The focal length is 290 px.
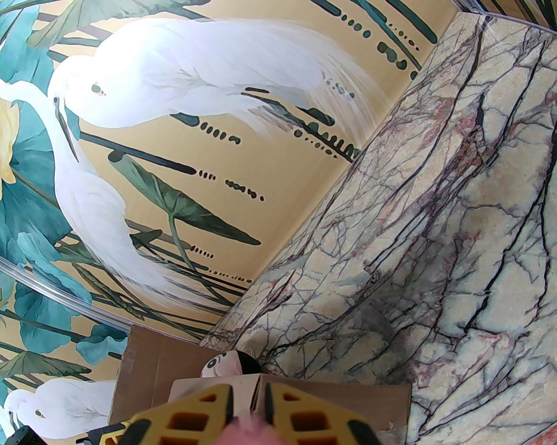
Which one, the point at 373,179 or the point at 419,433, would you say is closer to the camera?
the point at 419,433

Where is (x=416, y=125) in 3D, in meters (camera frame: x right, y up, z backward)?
(0.232, 0.139, -0.340)

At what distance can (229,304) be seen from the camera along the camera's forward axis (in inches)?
30.43

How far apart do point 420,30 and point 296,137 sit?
0.311 m

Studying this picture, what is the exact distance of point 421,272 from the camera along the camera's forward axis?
260 millimetres

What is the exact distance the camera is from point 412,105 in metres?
0.359

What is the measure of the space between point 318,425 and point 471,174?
292 millimetres

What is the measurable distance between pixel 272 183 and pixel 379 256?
26.5 cm

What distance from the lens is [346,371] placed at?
0.297 meters

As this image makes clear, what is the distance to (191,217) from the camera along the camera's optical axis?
0.595 m

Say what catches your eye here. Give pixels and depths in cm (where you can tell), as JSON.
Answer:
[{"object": "box", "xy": [340, 401]}, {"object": "doll", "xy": [226, 362], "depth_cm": 42.6}]

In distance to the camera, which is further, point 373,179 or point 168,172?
point 168,172

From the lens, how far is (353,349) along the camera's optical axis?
0.305 m

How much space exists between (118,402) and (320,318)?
34.8 cm

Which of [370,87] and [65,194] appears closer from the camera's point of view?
[370,87]

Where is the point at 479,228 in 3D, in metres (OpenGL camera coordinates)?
(0.215, -0.003, -0.207)

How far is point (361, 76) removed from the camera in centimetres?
40.5

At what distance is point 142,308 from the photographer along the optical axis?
812 millimetres
